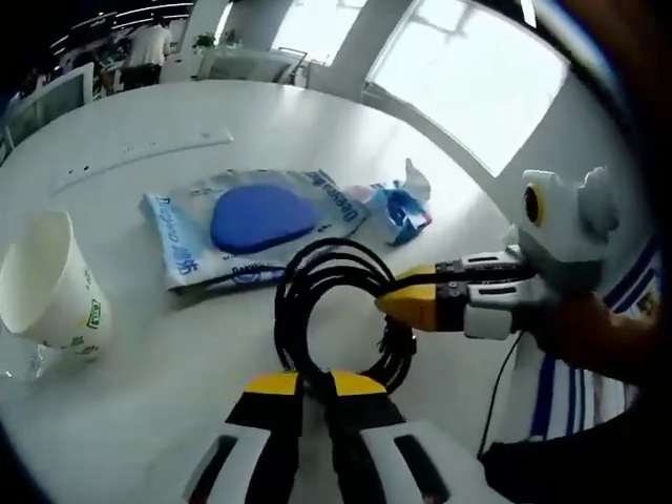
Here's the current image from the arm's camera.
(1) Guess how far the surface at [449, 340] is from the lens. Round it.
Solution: 21 cm.
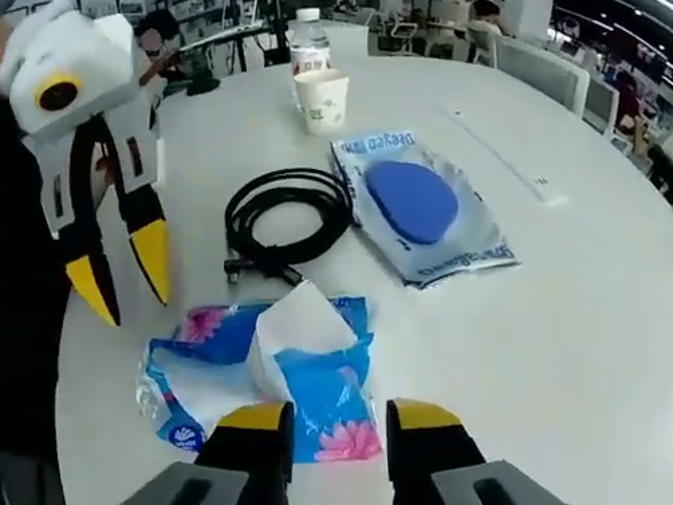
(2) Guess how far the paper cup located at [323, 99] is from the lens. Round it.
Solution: 32 cm.
